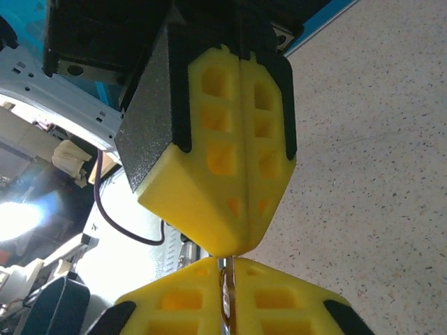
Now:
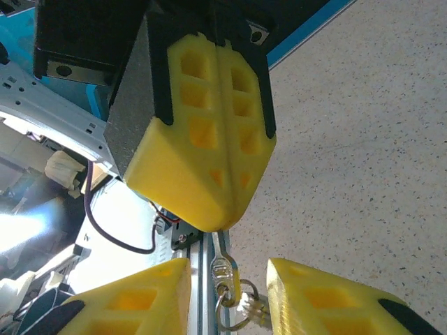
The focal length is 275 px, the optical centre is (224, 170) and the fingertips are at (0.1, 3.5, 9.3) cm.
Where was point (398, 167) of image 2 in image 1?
[424, 162]
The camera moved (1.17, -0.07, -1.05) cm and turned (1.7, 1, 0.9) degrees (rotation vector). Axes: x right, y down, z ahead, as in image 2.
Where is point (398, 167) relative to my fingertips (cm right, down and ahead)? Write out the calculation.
Same point in image 1: (424, 162)
Lens distortion: small
Without the rotation = (424, 162) rotated by (-1.7, -1, -0.9) degrees = (417, 167)
Disparity in x = 417 - 398 = 19 px
Pixels from centre = 417 - 224 = 193 px
Depth = (focal length * move right - pixels from centre * move ahead) / disparity = (275 * 1.17 - 193 * (-1.05)) / 19 = (321.75 - (-202.65)) / 19 = 524.4 / 19 = 27.6 cm
Right of the camera ≈ 17.7 cm
Down from the camera ≈ -0.3 cm
Offset = (right, down, depth) - fingertips = (17.7, -0.3, 27.6) - (0.1, 3.5, 9.3) = (17.6, -3.8, 18.3) cm
Between the fingers? no
